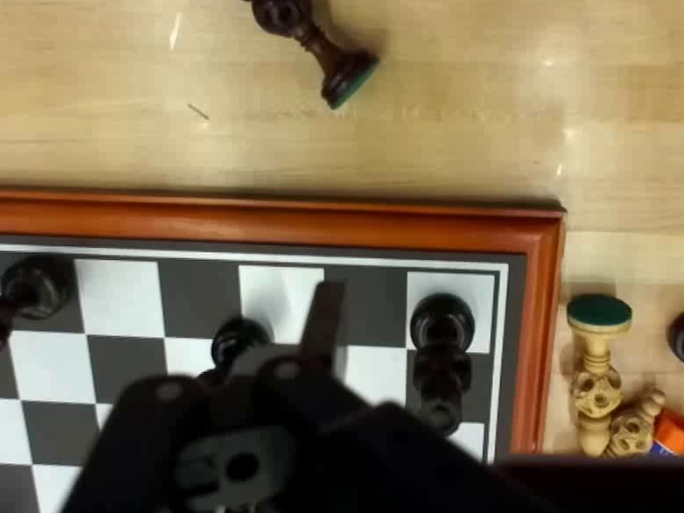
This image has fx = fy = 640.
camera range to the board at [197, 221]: 0.307 m
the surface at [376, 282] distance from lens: 0.303 m
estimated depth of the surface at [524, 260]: 0.290 m
